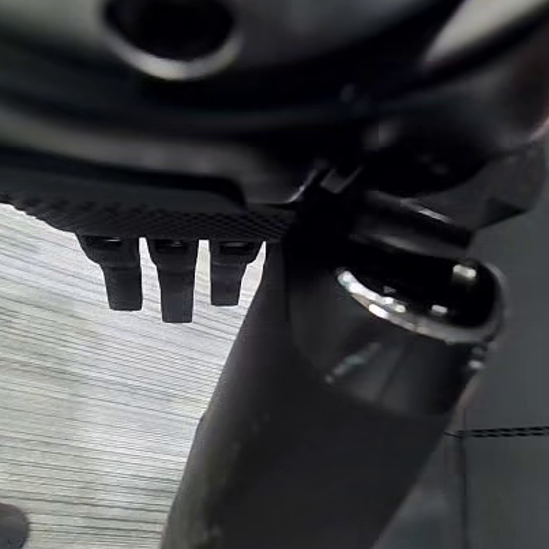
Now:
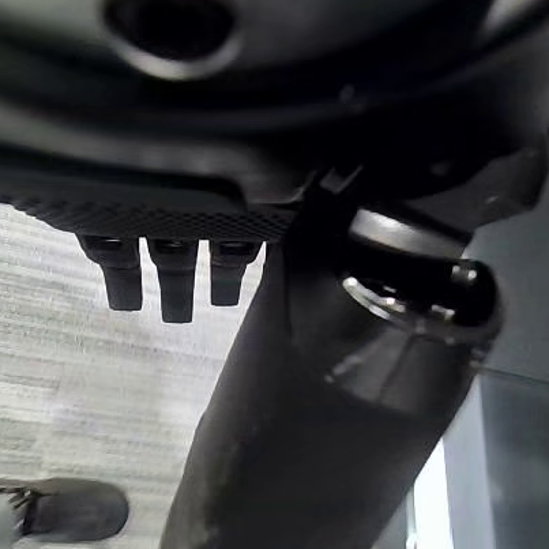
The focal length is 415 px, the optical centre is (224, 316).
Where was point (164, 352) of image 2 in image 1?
[80, 376]
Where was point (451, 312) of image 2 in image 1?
on the gripper
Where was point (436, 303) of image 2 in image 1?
on the gripper
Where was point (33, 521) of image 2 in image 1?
out of view
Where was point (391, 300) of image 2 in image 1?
on the gripper
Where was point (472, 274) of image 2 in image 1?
on the gripper
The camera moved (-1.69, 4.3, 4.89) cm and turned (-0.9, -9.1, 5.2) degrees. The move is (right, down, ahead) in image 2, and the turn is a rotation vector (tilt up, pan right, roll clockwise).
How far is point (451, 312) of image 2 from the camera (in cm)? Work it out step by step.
Match in image 1: it moves with the camera, so can't triangulate
Depth by eye ≈ 6.5 cm
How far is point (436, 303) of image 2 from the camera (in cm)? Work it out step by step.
Match in image 1: it moves with the camera, so can't triangulate
Depth by eye ≈ 6.5 cm
